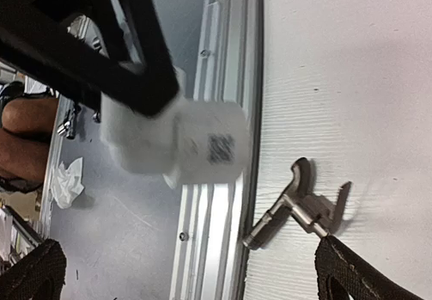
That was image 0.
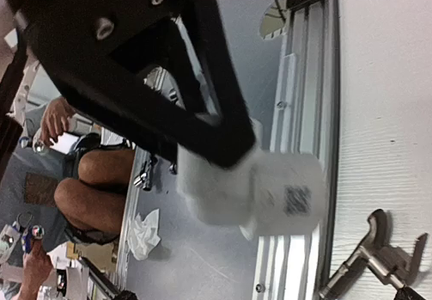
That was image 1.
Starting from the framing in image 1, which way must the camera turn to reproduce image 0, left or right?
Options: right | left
right
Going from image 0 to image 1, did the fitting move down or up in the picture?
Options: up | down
down
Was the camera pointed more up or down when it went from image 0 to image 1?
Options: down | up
up
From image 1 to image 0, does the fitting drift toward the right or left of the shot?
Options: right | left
left
